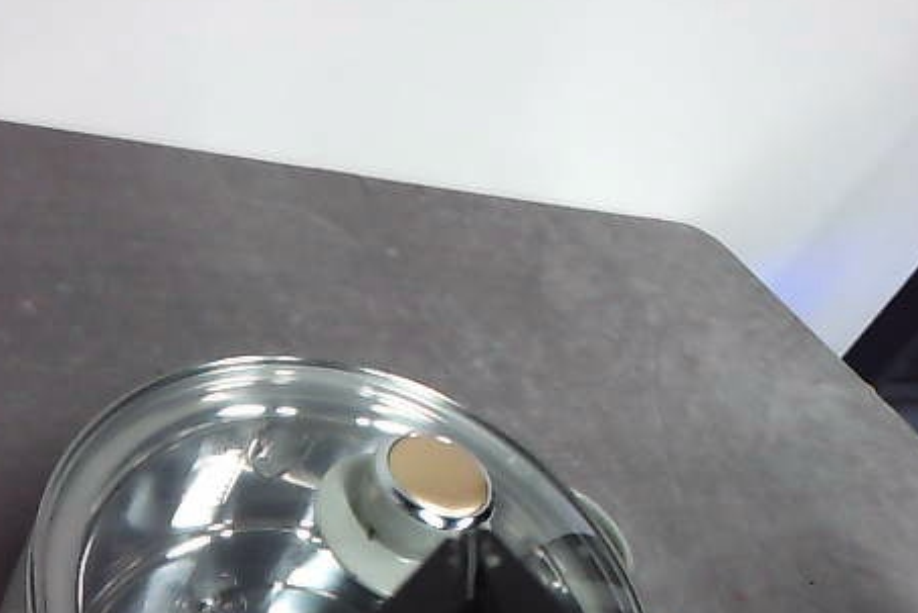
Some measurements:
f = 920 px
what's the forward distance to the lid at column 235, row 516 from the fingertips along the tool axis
Roughly 0.241 meters.
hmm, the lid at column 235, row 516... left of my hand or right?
Left, I think.
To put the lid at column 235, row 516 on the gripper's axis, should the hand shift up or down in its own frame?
Go down.
